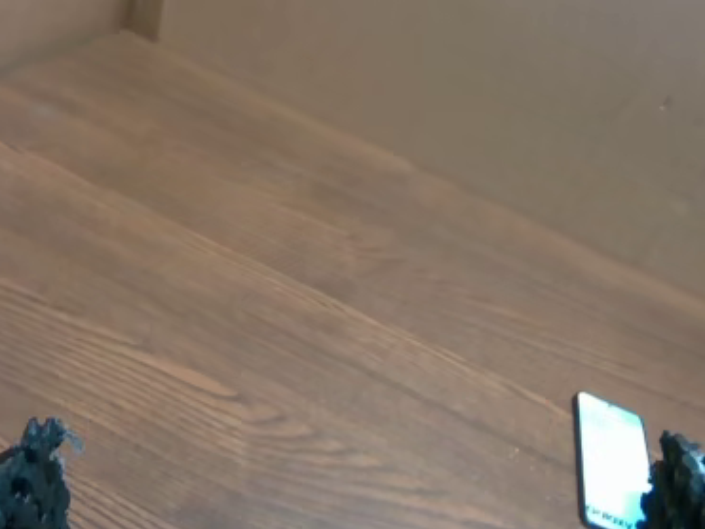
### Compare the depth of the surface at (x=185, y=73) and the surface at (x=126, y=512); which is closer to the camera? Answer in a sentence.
It's the surface at (x=126, y=512).

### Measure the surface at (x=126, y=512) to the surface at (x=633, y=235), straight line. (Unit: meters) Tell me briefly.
Around 0.782 meters, point to point.

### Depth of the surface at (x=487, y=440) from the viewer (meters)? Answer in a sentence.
It's roughly 0.560 meters from the lens.

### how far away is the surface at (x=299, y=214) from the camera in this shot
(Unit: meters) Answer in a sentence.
I'd estimate 0.737 meters.

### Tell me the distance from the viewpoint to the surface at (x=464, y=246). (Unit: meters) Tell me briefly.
Roughly 0.805 meters from the viewpoint.

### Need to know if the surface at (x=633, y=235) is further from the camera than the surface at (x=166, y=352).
Yes.

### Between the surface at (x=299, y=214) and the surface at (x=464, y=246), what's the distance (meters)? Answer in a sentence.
The distance is about 0.223 meters.

